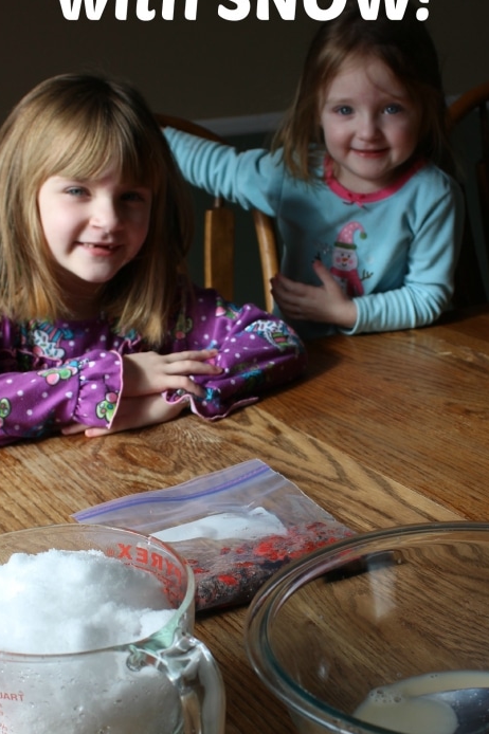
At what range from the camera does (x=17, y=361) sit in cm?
127

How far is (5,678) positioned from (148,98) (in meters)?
1.98

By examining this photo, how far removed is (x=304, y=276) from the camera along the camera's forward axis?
5.39ft

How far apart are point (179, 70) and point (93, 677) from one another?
2.04m

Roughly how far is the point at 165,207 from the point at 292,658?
81 centimetres

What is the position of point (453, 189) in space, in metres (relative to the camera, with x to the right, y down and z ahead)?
(0.30, -0.25, 1.58)

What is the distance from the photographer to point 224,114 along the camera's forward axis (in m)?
2.47

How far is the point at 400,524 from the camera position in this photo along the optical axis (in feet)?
2.78

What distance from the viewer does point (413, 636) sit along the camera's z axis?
0.66m

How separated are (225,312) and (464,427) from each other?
15.8 inches

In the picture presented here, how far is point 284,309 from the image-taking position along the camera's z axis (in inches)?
58.7

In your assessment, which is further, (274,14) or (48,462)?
(274,14)

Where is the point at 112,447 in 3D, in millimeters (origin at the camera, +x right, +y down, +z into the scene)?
(-125, 77, 1035)

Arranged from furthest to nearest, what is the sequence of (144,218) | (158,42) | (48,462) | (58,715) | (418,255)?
(158,42) → (418,255) → (144,218) → (48,462) → (58,715)

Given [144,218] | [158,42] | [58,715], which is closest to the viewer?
[58,715]

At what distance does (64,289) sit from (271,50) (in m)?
1.37

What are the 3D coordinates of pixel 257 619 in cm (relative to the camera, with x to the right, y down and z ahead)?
(1, 14, 60)

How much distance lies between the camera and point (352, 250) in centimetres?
159

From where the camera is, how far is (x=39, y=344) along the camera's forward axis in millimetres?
1269

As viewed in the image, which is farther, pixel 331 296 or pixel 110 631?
pixel 331 296

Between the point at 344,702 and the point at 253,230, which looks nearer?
the point at 344,702

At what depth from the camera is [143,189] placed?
1271mm

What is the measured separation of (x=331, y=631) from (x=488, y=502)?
29 cm
